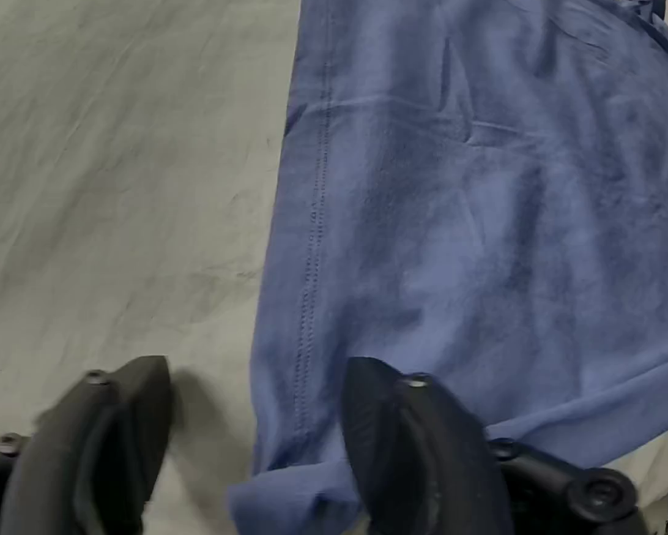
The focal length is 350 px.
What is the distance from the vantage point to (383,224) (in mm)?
138

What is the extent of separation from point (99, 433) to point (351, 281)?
0.095 m

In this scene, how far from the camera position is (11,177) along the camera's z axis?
0.113 meters

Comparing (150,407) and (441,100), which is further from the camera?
(441,100)

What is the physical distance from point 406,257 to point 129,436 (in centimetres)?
11.5

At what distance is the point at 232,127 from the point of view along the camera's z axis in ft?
0.452

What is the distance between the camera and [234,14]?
0.516 ft

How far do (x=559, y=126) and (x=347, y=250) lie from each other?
15.8cm

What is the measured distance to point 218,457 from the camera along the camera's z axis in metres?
0.107

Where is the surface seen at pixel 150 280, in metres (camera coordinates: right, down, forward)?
(-0.067, 0.007, 0.116)

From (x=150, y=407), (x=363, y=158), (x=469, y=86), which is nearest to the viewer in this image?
(x=150, y=407)

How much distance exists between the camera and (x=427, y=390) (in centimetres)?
9.8

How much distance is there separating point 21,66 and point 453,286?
0.887ft

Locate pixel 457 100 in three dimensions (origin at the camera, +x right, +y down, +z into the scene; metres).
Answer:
(0.068, -0.082, 0.162)

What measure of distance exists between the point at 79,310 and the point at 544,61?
11.98 inches

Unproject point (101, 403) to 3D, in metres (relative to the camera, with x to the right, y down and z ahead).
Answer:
(-0.059, 0.039, 0.075)

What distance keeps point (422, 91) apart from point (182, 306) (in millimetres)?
150

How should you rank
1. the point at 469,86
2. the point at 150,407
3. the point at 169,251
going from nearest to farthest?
the point at 150,407 → the point at 169,251 → the point at 469,86

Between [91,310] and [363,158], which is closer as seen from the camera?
[91,310]

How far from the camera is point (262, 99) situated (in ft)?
0.472

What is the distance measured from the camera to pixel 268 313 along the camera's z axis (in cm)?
12.1

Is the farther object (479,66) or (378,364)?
(479,66)

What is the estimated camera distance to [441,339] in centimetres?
14.4
